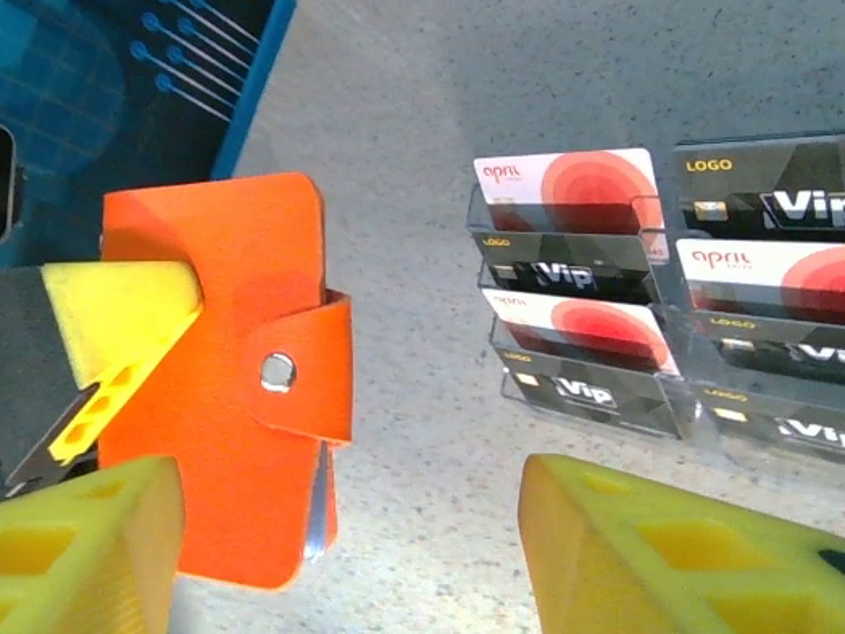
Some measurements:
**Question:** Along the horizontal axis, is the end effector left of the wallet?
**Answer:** No

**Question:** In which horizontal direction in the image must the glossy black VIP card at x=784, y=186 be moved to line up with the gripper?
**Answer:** left

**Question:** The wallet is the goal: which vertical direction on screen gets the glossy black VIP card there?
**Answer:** down

